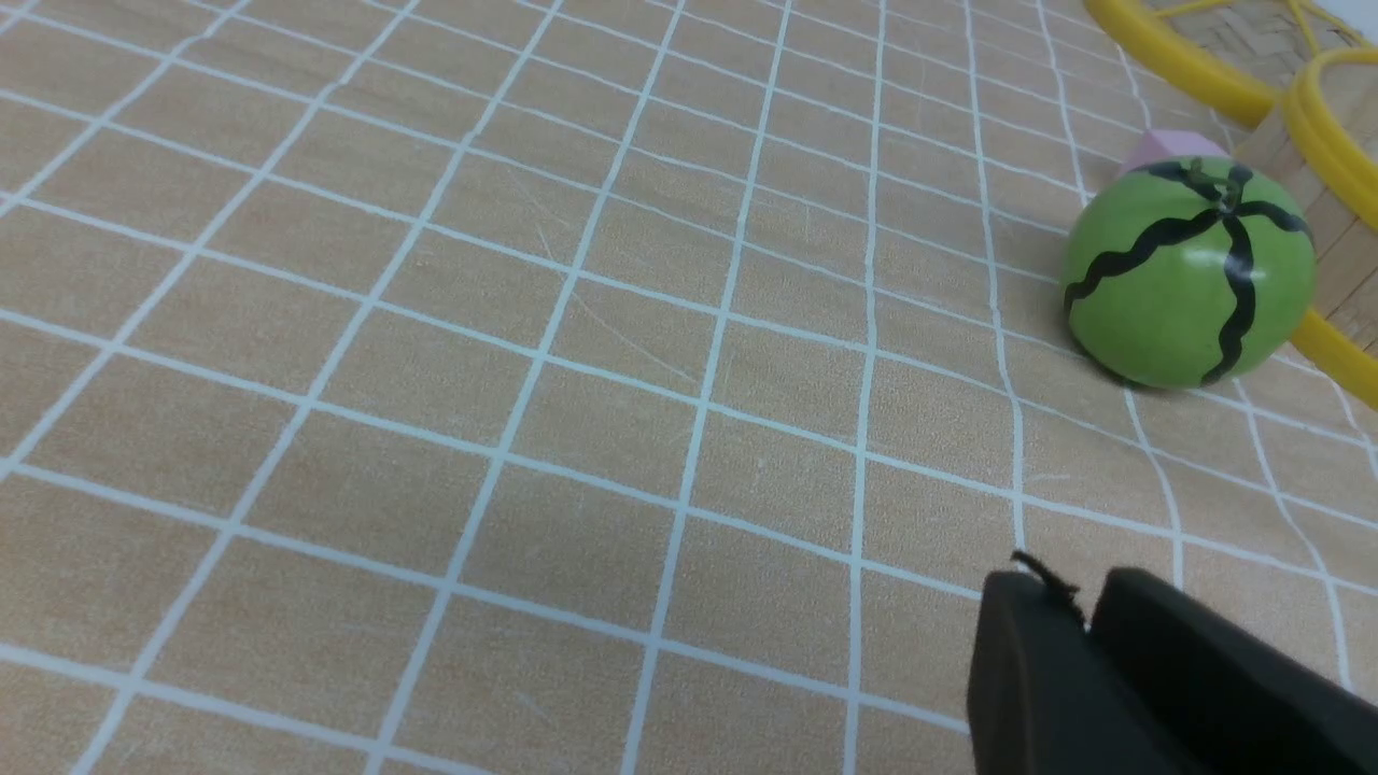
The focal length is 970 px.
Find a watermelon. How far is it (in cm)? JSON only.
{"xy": [1189, 270], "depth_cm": 29.4}
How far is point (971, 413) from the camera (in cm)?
30.2
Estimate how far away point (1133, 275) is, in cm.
30.3
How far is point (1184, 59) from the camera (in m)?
0.54
